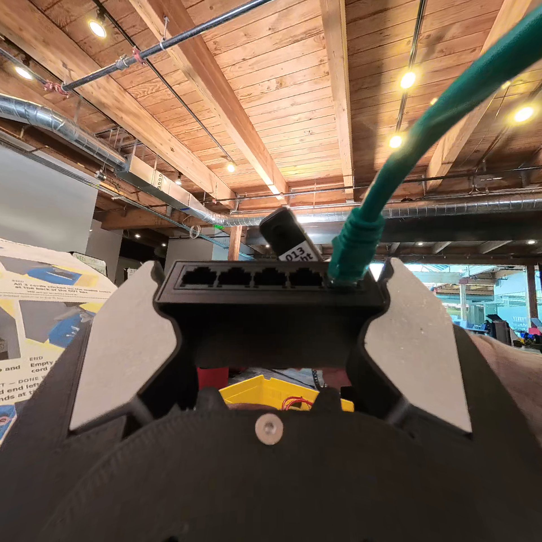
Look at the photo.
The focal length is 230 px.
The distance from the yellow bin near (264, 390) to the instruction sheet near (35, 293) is 59 centimeters.
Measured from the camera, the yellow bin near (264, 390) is 69 centimeters away.
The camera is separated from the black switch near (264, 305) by 8 centimeters.
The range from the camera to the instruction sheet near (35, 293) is 30 centimeters.
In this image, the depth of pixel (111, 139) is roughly 350 centimeters.
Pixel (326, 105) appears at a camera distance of 271 centimeters.
